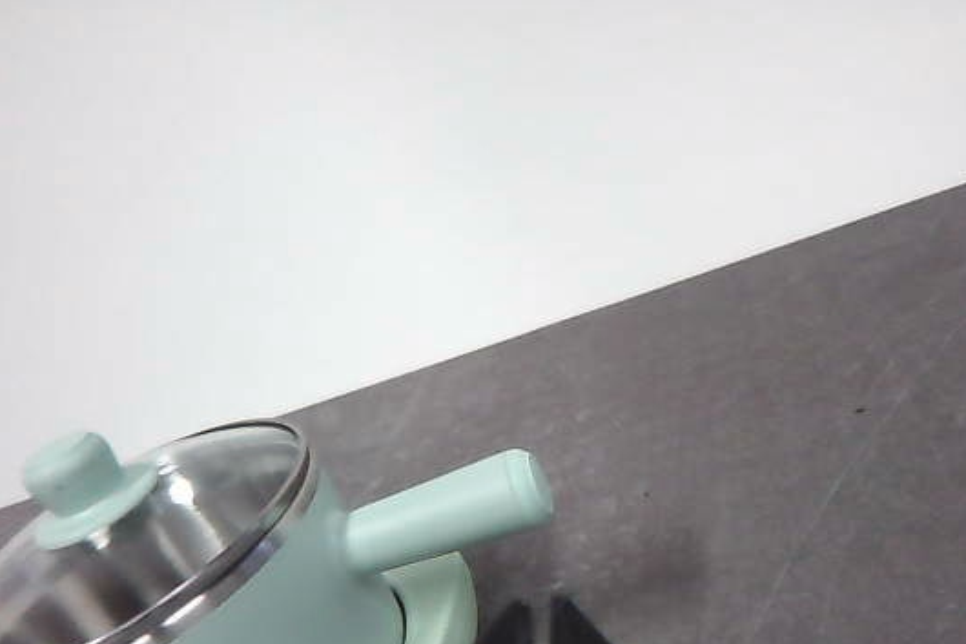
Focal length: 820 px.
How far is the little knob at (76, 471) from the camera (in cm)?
30.9
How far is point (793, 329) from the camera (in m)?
0.576
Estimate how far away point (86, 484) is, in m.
0.298
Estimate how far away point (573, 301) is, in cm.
76.4
